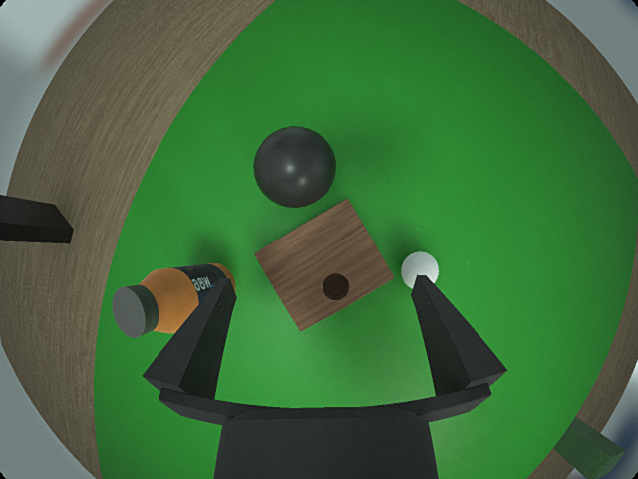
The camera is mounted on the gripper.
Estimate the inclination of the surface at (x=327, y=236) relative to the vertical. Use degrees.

90

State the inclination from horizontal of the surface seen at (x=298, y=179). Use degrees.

37

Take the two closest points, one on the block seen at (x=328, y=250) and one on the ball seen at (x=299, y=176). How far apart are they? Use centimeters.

1

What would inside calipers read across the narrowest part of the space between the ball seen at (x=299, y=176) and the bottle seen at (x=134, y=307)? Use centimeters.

8

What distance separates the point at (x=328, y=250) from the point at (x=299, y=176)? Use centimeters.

7

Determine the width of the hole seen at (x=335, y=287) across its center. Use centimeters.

2

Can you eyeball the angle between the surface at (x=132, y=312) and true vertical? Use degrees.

90

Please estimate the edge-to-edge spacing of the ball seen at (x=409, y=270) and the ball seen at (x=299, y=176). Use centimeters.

9

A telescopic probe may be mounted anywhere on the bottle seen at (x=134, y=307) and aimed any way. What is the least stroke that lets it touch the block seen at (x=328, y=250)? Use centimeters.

4

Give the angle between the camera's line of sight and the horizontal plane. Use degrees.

86

